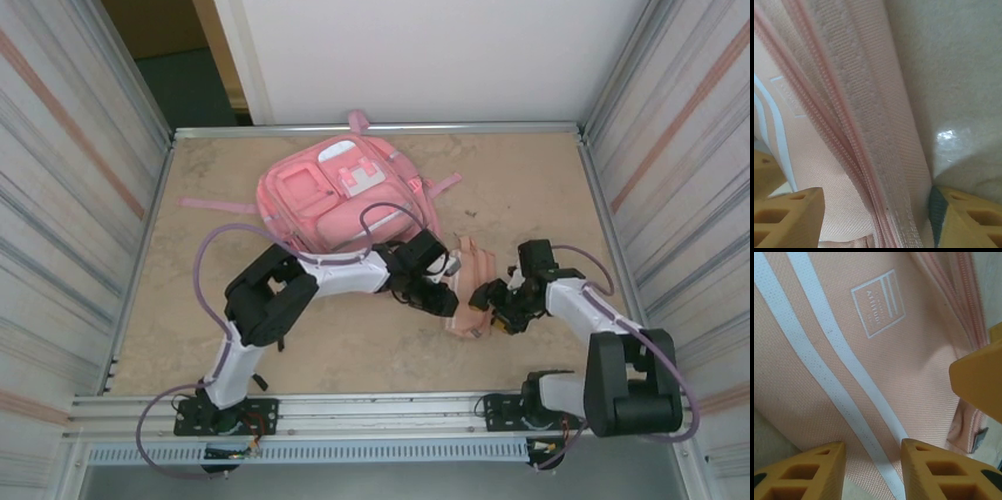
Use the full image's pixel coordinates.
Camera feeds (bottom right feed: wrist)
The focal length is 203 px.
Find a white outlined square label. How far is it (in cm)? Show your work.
Location: (877, 303)
Edge pixels: (871, 280), (890, 326)
Size in the image = sqrt((890 - 871)^2 + (326 - 280)^2) = 50 px
Real size: about 2.3 cm
Depth = focal length * real size / size in the image = 203 * 2.3 / 50 = 9.3 cm
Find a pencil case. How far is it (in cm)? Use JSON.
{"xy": [799, 345], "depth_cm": 8.0}
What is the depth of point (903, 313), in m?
0.11
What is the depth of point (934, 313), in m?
0.12
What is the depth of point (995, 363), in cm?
6.8
